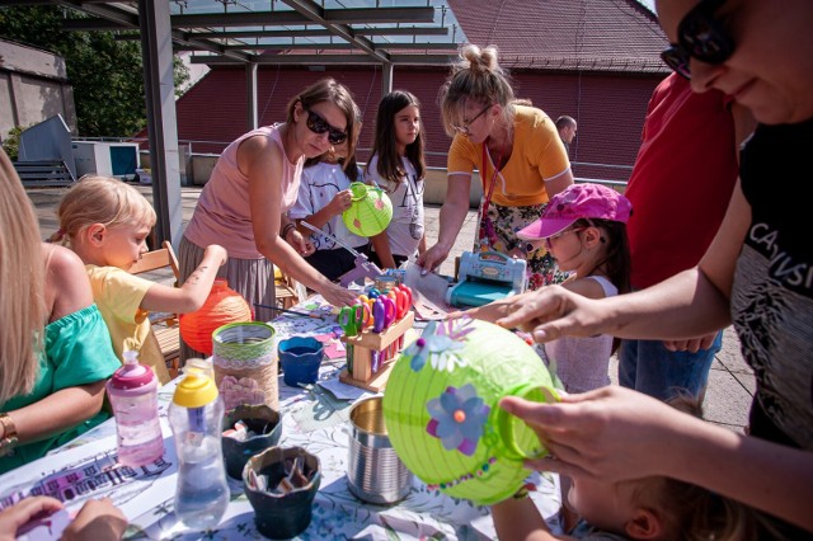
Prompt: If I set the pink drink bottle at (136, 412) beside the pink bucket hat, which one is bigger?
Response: the pink bucket hat

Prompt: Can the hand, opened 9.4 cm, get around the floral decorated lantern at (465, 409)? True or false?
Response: false

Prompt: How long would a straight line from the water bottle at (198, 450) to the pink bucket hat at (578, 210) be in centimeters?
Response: approx. 89.7 cm

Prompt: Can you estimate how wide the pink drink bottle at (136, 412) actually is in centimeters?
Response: approx. 6.2 cm

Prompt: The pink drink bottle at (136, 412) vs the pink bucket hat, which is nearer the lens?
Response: the pink drink bottle

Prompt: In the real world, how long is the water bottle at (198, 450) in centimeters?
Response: approx. 21.2 cm

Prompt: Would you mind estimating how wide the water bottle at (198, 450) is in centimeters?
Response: approx. 5.7 cm

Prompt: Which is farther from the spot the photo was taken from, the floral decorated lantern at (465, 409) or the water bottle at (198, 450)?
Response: the water bottle

